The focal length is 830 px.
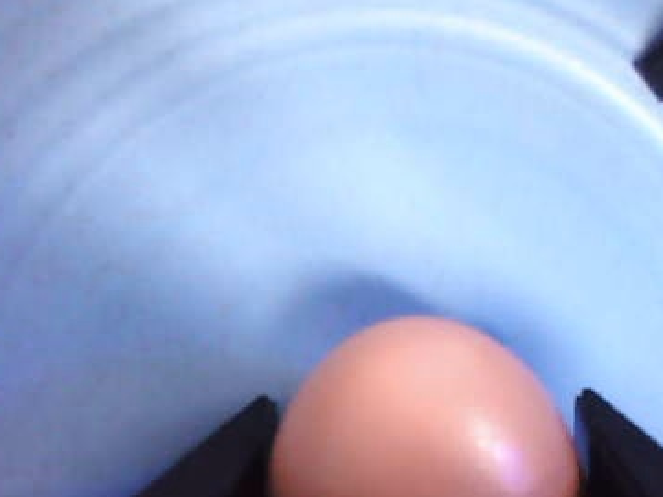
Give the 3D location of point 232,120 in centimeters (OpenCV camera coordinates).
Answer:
(-1.6, -2.1, 13.5)

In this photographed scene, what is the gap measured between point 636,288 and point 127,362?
3.41 inches

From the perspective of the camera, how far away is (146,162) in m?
0.133

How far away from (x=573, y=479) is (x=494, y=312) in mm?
46

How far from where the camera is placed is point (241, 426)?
0.379ft

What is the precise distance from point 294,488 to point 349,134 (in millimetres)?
61

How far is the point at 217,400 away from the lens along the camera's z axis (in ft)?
0.454

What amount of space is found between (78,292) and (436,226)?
5.8cm

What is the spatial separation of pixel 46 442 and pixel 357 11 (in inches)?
3.14

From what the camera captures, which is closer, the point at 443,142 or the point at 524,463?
the point at 524,463

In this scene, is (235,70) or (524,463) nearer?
(524,463)

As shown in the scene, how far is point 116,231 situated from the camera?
13.2 centimetres

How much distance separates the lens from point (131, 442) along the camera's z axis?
0.133m

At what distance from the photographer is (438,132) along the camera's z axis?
0.142m

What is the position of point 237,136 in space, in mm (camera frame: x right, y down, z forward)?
(-15, -18, 136)

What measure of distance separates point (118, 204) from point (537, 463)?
0.073 m

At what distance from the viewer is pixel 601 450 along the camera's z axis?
0.339 feet

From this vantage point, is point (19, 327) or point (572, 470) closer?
point (572, 470)

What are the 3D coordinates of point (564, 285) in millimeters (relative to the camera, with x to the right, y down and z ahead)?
(41, 7, 145)

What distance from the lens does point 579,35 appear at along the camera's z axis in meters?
0.137

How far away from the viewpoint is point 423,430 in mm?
97
